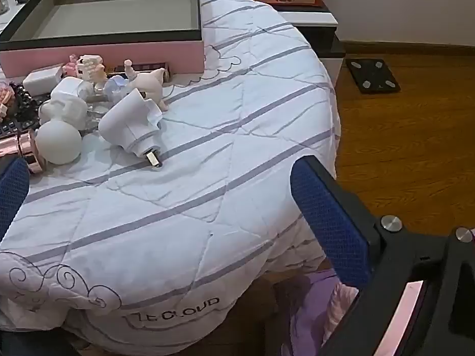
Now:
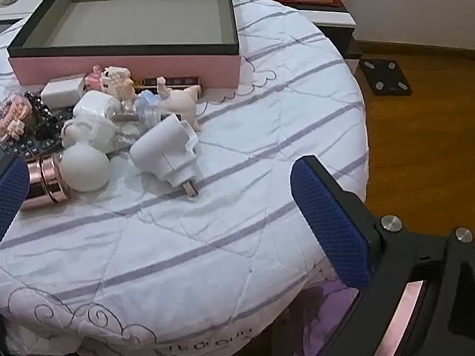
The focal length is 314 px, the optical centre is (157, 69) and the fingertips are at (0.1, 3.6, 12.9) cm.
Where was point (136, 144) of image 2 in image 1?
[103, 118]
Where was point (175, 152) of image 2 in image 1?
[137, 124]
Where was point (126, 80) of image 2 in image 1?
[98, 66]
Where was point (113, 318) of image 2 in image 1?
[79, 279]
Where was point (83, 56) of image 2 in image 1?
[61, 47]
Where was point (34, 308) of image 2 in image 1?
[9, 272]
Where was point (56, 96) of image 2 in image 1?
[36, 83]
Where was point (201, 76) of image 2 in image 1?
[169, 62]
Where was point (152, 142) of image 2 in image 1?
[116, 114]
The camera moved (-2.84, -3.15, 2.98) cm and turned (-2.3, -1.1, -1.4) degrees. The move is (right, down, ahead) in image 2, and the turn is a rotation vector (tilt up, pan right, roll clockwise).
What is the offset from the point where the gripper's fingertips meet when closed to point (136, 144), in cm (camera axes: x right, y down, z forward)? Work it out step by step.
Same point in image 1: (103, 118)
Lens distortion: small
Without the rotation = (103, 118) rotated by (2.3, 1.1, 1.4) degrees = (108, 104)
Disparity in y = 104 - 144 = -40 px
Pixels from centre = 104 - 69 = 35 px
Depth = (focal length · move down - pixels from centre · move ahead) / disparity = (314 · (-3.15) - 35 · 2.98) / (-40) = (-989.1 - 104.3) / (-40) = -1093.4 / (-40) = 27.3 cm
Right of the camera = (x - centre x) · depth / focal length = (136 - 157) · 27.3 / 314 = -1.8 cm
Down from the camera = (y - centre y) · depth / focal length = (144 - 69) · 27.3 / 314 = 6.5 cm
From the fingertips = (right, down, depth) - fingertips = (-1.8, 6.5, 27.3) - (0.1, 3.6, 12.9) = (-1.9, 2.9, 14.4) cm
Would the fingertips close on that exact spot? no
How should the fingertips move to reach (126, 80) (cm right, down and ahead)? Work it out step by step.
Same point in image 1: (98, 66)
Lens distortion: small
Without the rotation = (98, 66) rotated by (2.3, 1.1, 1.4) degrees = (104, 52)
Disparity in y = 52 - 80 = -28 px
Pixels from centre = 52 - 69 = -17 px
Depth = (focal length · move down - pixels from centre · move ahead) / disparity = (314 · (-3.15) - (-17) · 2.98) / (-28) = (-989.1 - (-50.66)) / (-28) = -938.44 / (-28) = 33.5 cm
Right of the camera = (x - centre x) · depth / focal length = (126 - 157) · 33.5 / 314 = -3.3 cm
Down from the camera = (y - centre y) · depth / focal length = (80 - 69) · 33.5 / 314 = 1.2 cm
From the fingertips = (right, down, depth) - fingertips = (-3.3, 1.2, 33.5) - (0.1, 3.6, 12.9) = (-3.4, -2.4, 20.6) cm
Would the fingertips close on that exact spot? no
